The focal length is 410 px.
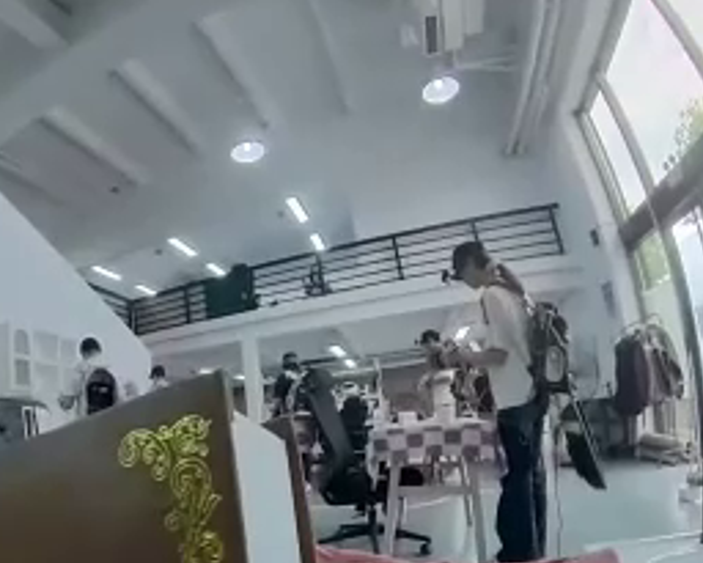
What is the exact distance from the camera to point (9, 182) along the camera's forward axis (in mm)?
5587

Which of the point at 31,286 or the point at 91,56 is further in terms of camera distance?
the point at 31,286

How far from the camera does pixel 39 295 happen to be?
3.411 meters

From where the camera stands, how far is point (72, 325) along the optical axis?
3.801m

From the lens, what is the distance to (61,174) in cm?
627.0

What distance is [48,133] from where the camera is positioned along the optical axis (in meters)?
5.406

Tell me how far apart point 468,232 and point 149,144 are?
5.333 m

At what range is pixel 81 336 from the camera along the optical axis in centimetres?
387.4

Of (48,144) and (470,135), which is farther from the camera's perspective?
(470,135)

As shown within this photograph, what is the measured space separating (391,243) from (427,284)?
884 millimetres

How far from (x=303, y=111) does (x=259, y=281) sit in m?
3.093

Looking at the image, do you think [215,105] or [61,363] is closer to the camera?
[61,363]

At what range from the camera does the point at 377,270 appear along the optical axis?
7358 mm

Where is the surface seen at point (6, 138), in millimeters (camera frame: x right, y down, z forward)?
(-1584, -852, 1630)

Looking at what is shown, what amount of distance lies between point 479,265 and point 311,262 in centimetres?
566.7

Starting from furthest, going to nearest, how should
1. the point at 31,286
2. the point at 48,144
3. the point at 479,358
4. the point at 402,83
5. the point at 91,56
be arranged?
the point at 402,83
the point at 48,144
the point at 31,286
the point at 479,358
the point at 91,56

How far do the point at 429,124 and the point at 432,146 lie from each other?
383 millimetres

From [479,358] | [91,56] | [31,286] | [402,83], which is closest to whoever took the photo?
[91,56]

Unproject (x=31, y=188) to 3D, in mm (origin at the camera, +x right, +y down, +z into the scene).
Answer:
(-5321, -2045, 6038)

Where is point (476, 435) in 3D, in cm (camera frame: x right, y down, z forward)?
(61.8, 67.5, 199.7)

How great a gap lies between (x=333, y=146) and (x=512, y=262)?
340.1 cm

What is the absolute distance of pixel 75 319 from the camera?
3873mm

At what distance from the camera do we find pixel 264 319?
7210 millimetres
